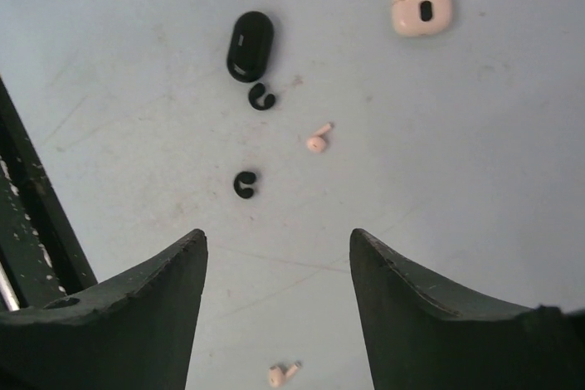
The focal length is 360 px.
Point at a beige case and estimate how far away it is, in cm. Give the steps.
Position in the image: (408, 24)
Endpoints: (392, 14), (451, 14)
Apparent span = 451 - 392 = 59 px
Actual span: about 5.3 cm
Depth = focal length * actual span / apparent span = 360 * 5.3 / 59 = 32.3 cm
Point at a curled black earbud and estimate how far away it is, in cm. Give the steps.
Position in the image: (256, 92)
Endpoints: (251, 88), (269, 107)
Apparent span = sqrt((269 - 251)^2 + (107 - 88)^2) = 26 px
Actual span: about 2.5 cm
Depth = focal length * actual span / apparent span = 360 * 2.5 / 26 = 34.6 cm
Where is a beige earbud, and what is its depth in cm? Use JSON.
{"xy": [315, 142], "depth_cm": 33.8}
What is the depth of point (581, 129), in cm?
33.4
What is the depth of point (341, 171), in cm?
34.4
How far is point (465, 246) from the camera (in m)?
0.34
